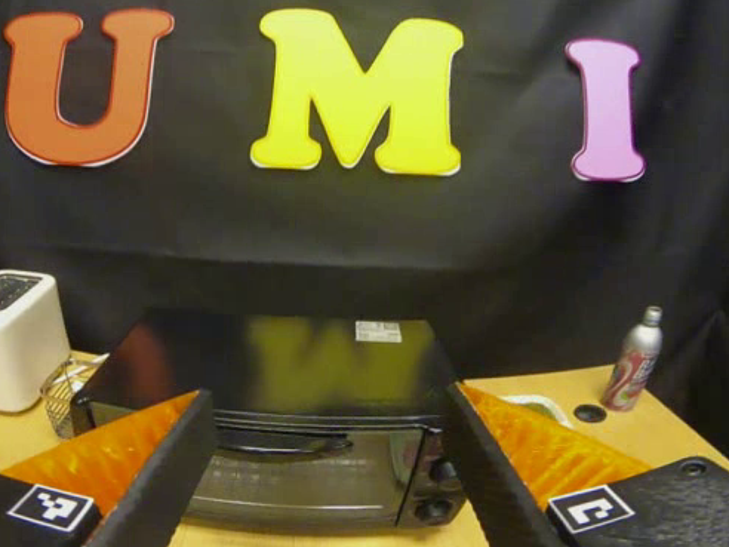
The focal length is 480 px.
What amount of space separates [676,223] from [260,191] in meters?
0.781

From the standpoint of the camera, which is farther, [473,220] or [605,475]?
[473,220]

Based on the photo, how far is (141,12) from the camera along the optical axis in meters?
0.573

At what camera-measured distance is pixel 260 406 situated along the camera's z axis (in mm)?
338

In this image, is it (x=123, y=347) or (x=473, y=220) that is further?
(x=473, y=220)

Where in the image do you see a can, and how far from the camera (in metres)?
[633,359], 0.563 metres

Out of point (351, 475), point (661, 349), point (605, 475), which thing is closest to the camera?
point (605, 475)

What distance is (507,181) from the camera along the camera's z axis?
739mm

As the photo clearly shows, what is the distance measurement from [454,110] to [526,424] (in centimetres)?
68.8

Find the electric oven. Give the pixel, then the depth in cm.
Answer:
(283, 436), 32.0 cm

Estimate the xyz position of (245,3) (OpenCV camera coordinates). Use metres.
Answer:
(-0.184, -0.469, 0.605)

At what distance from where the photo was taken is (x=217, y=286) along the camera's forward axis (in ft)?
2.375

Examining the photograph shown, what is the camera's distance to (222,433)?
0.313 m

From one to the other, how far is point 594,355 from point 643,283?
18.8 centimetres

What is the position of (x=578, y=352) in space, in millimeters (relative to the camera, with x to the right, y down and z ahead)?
(424, 192, 871)

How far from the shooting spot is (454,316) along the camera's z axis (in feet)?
2.592

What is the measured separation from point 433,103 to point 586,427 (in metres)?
0.602

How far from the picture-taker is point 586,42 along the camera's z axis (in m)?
0.681

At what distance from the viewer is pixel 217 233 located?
70.1 centimetres
